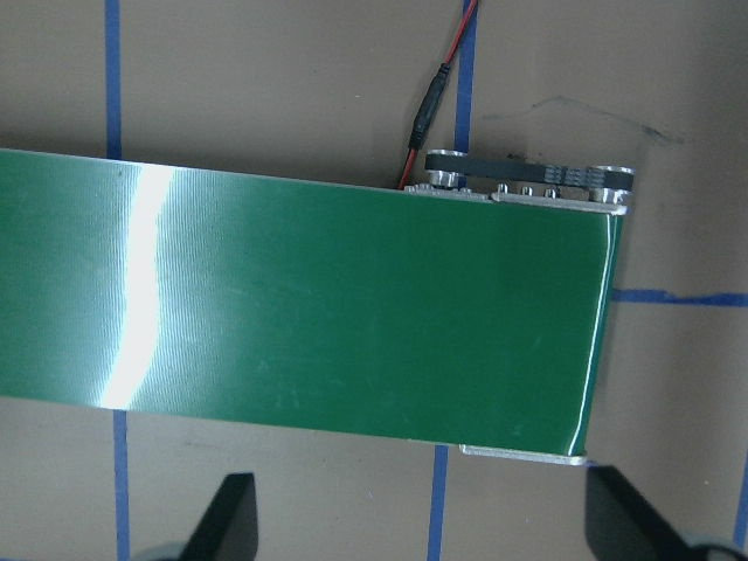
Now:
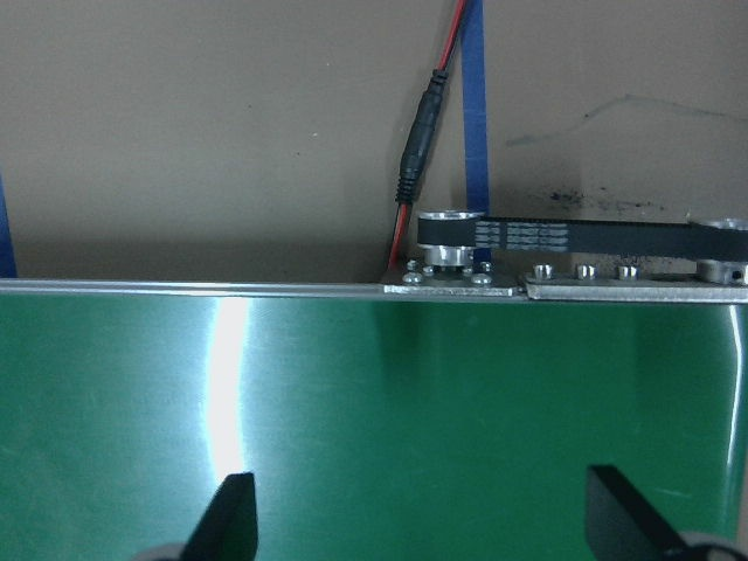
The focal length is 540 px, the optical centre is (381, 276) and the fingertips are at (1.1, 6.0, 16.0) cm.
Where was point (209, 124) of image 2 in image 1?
[284, 79]
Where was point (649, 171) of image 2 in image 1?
[568, 145]
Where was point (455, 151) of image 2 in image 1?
[449, 118]
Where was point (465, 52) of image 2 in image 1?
[462, 55]
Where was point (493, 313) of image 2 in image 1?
[471, 209]
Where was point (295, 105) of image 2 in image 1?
[346, 75]
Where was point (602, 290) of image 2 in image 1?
[536, 199]
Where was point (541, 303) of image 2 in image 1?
[501, 204]
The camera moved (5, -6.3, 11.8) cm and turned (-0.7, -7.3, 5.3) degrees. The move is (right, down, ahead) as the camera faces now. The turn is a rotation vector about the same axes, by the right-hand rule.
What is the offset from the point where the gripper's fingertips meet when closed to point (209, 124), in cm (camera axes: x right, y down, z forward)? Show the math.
Same point in image 1: (284, 79)
Lens distortion: small
Corrected for the turn = (284, 79) rotated by (0.7, 7.3, -5.3) degrees = (336, 81)
Disparity in x = 336 - 209 = 127 px
Pixels from centre = 336 - 381 = -45 px
Depth = (focal length · move right - pixels from centre · move ahead) / disparity = (540 · 5 - (-45) · 11.8) / 127 = (2700 - (-531)) / 127 = 3231 / 127 = 25.4 cm
Right of the camera = (x - centre x) · depth / focal length = (209 - 381) · 25.4 / 540 = -8.1 cm
Down from the camera = (y - centre y) · depth / focal length = (124 - 276) · 25.4 / 540 = -7.1 cm
Offset = (right, down, depth) - fingertips = (-8.1, -7.1, 25.4) - (1.1, 6.0, 16.0) = (-9.2, -13.1, 9.4) cm
Would the fingertips close on that exact spot? no
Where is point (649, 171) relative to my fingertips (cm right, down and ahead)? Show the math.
Same point in image 1: (568, 145)
Lens distortion: small
Corrected for the turn = (568, 145) rotated by (0.7, 7.3, -5.3) degrees = (635, 110)
Disparity in y = 110 - 171 = -61 px
Pixels from centre = 110 - 276 = -166 px
Depth = (focal length · move down - pixels from centre · move ahead) / disparity = (540 · (-6.3) - (-166) · 11.8) / (-61) = (-3402 - (-1958.8)) / (-61) = -1443.2 / (-61) = 23.7 cm
Right of the camera = (x - centre x) · depth / focal length = (649 - 381) · 23.7 / 540 = 11.8 cm
Down from the camera = (y - centre y) · depth / focal length = (171 - 276) · 23.7 / 540 = -4.6 cm
Offset = (right, down, depth) - fingertips = (11.8, -4.6, 23.7) - (1.1, 6.0, 16.0) = (10.7, -10.6, 7.7) cm
Would the fingertips close on that exact spot? no
